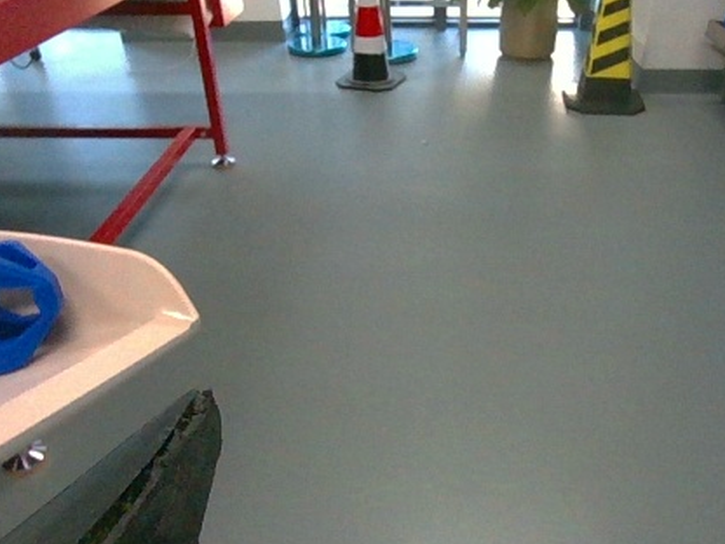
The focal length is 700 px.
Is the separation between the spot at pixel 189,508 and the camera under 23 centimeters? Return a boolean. true
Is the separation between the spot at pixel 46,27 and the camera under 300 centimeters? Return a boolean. true
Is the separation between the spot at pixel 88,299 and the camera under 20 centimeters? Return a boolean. false
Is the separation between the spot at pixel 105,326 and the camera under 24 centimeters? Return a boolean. false
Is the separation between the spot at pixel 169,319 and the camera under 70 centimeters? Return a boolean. true
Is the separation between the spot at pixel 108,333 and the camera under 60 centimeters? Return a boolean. true
